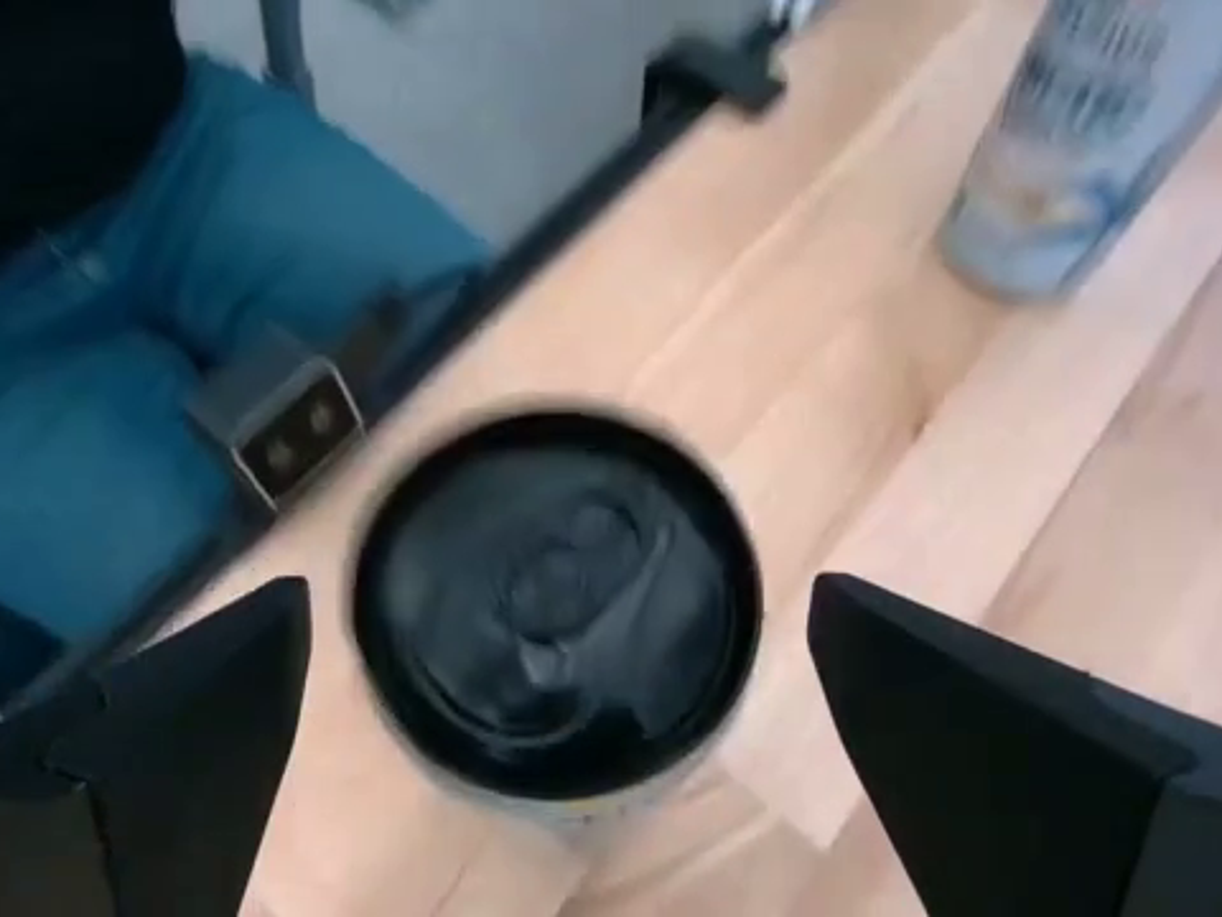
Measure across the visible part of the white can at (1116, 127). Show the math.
Actual size ≈ 5.8 cm
Edge pixels: (1025, 58), (1171, 169)
Size in pixels = √((1171 − 1025)² + (169 − 58)²) = 183 px
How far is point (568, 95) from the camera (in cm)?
141.2
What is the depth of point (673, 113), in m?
0.369
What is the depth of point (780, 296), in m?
0.316
